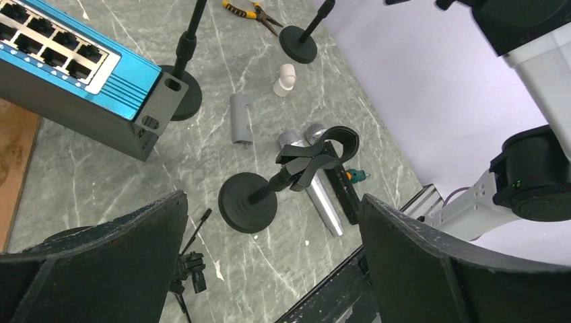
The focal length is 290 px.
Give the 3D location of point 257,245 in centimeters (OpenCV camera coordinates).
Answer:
(-4.7, 14.3, 50.7)

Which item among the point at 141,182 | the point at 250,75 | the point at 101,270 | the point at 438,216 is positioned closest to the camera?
the point at 101,270

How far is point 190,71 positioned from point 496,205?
547 mm

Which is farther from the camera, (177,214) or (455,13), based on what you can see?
(455,13)

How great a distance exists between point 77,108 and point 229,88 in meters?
0.397

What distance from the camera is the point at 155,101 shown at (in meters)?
0.198

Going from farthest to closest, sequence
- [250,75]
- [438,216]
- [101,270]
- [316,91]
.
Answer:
1. [316,91]
2. [250,75]
3. [438,216]
4. [101,270]

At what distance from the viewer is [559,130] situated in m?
0.256

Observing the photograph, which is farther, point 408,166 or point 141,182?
point 408,166

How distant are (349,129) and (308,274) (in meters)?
0.311

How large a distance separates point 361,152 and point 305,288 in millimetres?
365

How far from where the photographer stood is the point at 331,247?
1.913 ft

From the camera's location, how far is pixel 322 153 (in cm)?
36.7

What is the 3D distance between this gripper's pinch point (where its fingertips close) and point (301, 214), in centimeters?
43.6

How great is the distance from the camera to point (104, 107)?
0.600ft

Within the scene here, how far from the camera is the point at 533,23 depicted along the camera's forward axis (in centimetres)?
18.6

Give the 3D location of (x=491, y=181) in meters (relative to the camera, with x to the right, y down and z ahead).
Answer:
(0.270, 0.024, 0.376)

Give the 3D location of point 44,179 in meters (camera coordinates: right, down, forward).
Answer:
(-0.327, 0.022, 0.390)

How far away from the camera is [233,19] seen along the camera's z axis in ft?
2.223

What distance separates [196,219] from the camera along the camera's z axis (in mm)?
472

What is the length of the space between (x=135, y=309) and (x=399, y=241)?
9.1cm

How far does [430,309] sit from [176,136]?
49.3 cm

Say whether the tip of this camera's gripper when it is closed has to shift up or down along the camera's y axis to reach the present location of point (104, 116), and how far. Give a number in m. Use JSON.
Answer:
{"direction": "up", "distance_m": 0.051}

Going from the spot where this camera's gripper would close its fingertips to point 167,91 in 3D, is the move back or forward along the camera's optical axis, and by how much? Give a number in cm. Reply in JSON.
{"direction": "forward", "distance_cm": 5.3}

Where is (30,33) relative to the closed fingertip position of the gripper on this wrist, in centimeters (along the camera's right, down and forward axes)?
(-14.5, -9.5, 2.2)

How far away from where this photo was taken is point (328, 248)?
22.78 inches
